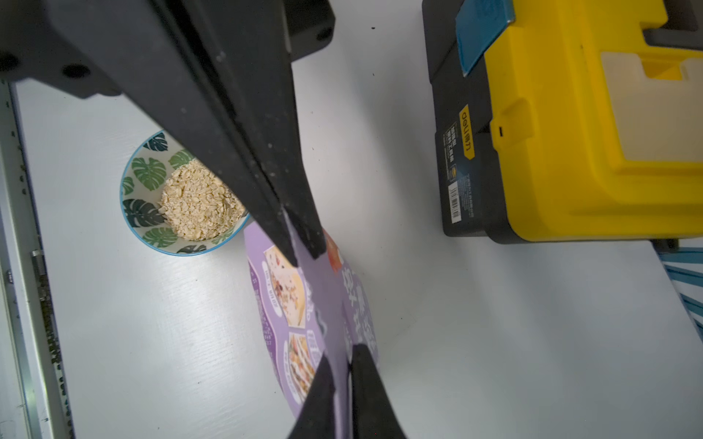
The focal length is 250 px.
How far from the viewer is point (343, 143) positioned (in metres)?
0.316

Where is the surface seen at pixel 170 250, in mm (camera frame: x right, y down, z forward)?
(-158, 29, 222)

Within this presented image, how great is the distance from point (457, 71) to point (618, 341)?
37.5 cm

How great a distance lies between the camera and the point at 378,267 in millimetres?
294

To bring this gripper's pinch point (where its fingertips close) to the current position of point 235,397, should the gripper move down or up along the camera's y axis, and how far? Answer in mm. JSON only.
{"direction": "down", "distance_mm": 125}

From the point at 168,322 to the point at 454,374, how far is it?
1.049 feet

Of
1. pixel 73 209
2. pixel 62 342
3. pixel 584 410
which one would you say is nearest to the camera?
pixel 62 342

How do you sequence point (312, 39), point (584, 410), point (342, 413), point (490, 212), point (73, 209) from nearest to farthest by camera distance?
point (342, 413)
point (312, 39)
point (490, 212)
point (73, 209)
point (584, 410)

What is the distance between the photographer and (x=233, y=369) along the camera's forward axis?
260 mm

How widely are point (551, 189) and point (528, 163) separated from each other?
0.021m

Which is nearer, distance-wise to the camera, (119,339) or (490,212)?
(490,212)

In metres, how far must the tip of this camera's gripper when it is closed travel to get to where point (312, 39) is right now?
0.122

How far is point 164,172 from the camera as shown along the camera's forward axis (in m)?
0.258

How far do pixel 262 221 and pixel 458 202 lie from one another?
24.4 centimetres

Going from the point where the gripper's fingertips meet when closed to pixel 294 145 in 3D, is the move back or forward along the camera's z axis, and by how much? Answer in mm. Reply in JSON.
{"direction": "back", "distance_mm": 27}

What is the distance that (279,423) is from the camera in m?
0.256

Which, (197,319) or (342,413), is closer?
(342,413)

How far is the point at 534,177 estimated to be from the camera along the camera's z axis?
0.530 feet

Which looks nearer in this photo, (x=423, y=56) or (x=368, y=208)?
(x=368, y=208)

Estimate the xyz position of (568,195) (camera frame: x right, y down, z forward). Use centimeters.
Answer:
(13.7, -1.2, 15.2)

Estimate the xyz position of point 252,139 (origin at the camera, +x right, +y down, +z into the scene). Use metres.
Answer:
(-0.025, -0.019, 0.067)

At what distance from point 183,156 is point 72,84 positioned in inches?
8.15

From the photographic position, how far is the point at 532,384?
11.47 inches

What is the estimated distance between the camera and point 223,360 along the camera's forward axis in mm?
260

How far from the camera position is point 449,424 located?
0.897ft

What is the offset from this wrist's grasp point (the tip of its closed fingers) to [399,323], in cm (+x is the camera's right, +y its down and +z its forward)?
(6.2, 6.6, 19.1)

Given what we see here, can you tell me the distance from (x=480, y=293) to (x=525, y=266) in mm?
72
